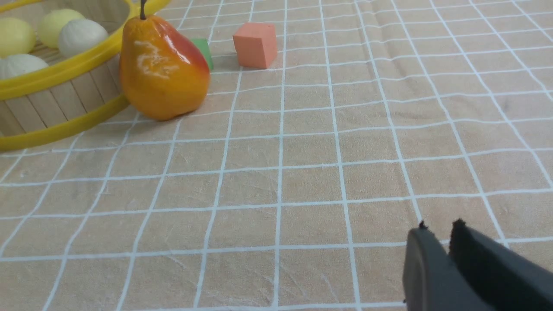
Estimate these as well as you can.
<question>Of the spot at pixel (440, 66) and the spot at pixel (25, 216), which has the smaller depth?</question>
<answer>spot at pixel (25, 216)</answer>
<question>Please estimate how far the spot at pixel (253, 299) lies from the spot at pixel (446, 225). I need it in inches. Leave out the unit.</question>
<answer>5.2</answer>
<question>So how much further back is the spot at pixel (92, 36) than the spot at pixel (446, 225), then in inches? Leave out the unit.</question>
<answer>6.3</answer>
<question>What is the distance between the camera and the spot at pixel (514, 96) in inches? Leave out the unit.</question>
<answer>13.8</answer>
<question>Is the spot at pixel (253, 299) more than 20 in from where the picture was taken? (yes/no)</question>
<answer>no</answer>
<question>Please report the distance between the lens and the spot at pixel (359, 80). I need it in inches. Leave out the unit.</question>
<answer>15.6</answer>
